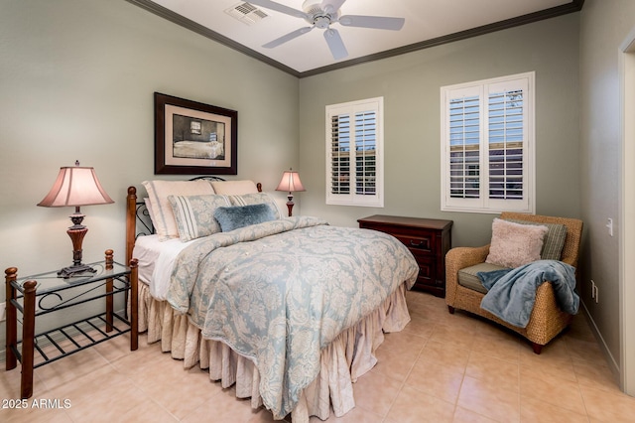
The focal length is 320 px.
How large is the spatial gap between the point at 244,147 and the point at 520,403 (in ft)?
12.4

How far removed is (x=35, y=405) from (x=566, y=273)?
3.64 m

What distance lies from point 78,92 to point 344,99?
126 inches

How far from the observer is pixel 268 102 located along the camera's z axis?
15.0ft

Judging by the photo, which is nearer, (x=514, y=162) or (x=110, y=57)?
(x=110, y=57)

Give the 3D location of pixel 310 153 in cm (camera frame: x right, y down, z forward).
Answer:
(-12, -93, 509)

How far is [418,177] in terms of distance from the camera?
13.6 ft

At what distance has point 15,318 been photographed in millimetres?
2152

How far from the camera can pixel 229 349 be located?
200 centimetres

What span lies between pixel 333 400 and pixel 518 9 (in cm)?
393

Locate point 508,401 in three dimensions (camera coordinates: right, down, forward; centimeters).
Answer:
(113, 112, 188)

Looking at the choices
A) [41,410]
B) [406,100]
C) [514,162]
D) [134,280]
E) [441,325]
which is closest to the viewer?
[41,410]

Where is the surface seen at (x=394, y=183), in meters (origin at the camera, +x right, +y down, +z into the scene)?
(1.04, -0.38, 4.32)

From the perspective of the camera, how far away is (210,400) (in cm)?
190

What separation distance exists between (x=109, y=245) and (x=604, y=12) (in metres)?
4.38

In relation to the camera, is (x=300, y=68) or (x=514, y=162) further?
(x=300, y=68)

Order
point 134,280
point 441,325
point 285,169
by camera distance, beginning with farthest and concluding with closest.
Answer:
1. point 285,169
2. point 441,325
3. point 134,280

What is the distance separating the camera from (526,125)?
3.42 metres

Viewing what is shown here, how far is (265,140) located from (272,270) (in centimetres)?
312

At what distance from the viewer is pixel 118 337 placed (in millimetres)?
2678

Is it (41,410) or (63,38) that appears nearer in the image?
(41,410)

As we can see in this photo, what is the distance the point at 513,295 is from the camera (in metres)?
2.42

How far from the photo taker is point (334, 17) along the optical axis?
267 cm
